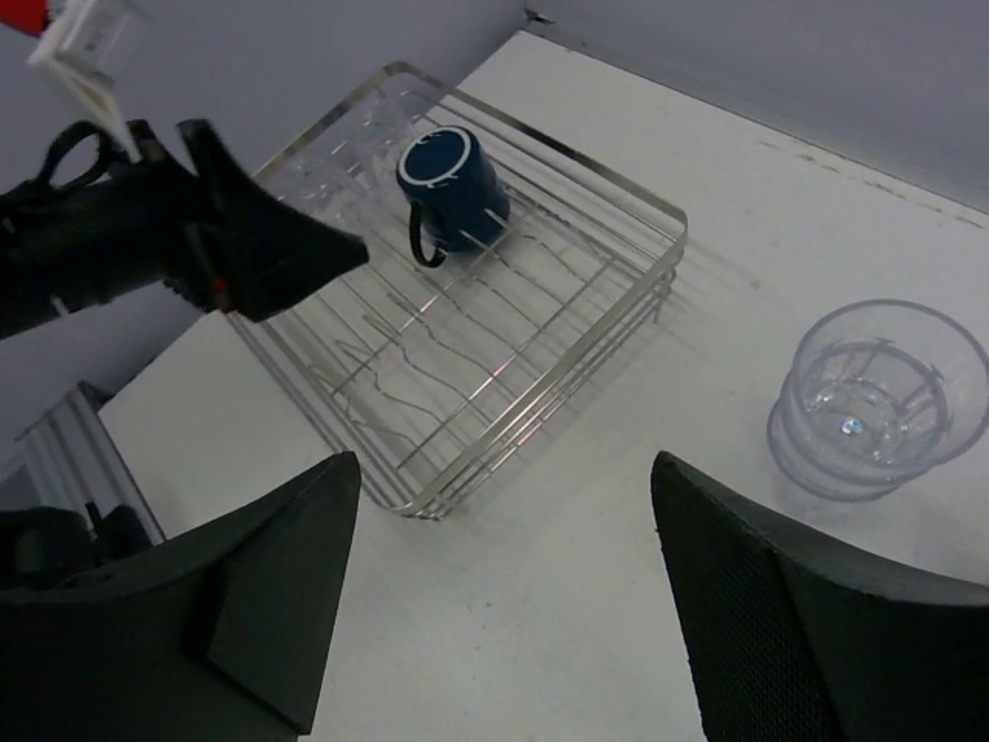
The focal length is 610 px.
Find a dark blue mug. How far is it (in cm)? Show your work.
Position in the image: (448, 178)
Endpoints: (422, 135), (470, 249)
Apparent size = √((470 - 422)² + (249 - 135)²) = 124 px
Physical size ≈ 11.1 cm
Distance from the camera = focal length · physical size / apparent size = 610 · 11.1 / 124 = 54.6 cm
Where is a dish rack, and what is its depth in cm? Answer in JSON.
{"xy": [427, 371], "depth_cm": 57.6}
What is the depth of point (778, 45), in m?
0.571
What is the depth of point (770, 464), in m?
0.453
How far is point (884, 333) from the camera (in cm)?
29.2
